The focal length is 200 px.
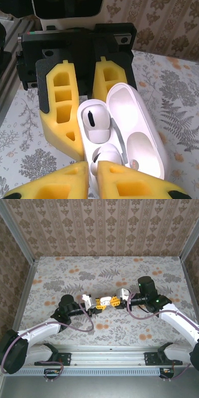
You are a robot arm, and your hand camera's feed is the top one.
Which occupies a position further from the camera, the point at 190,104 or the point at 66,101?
the point at 190,104

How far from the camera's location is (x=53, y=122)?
0.119m

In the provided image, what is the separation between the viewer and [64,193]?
7.2cm

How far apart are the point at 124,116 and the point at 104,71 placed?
4.1 cm

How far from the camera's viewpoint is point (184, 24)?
0.707m

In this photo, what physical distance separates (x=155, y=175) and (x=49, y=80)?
8.3 cm

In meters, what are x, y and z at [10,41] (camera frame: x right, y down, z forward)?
(-0.264, -0.172, 0.570)

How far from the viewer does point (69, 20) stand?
0.489ft

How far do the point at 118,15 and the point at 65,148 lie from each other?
2.131 ft

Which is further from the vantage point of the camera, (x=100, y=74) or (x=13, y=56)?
(x=13, y=56)

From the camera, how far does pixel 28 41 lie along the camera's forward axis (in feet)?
0.450

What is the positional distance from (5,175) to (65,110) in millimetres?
255

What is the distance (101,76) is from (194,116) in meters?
0.447

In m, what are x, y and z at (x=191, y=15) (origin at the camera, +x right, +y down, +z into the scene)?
(0.320, -0.290, 0.685)

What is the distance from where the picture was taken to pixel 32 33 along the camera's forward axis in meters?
0.142

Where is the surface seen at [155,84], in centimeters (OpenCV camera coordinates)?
(15.9, -4.3, 56.9)

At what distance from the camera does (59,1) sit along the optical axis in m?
0.110

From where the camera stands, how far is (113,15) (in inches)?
26.69

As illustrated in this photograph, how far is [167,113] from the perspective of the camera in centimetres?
49.4

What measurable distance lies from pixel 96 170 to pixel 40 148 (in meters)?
0.286

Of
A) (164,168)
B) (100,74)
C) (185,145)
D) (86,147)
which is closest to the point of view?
(164,168)

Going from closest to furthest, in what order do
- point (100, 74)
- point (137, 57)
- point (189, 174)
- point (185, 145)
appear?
point (100, 74) → point (189, 174) → point (185, 145) → point (137, 57)

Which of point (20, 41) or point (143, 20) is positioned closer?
point (20, 41)
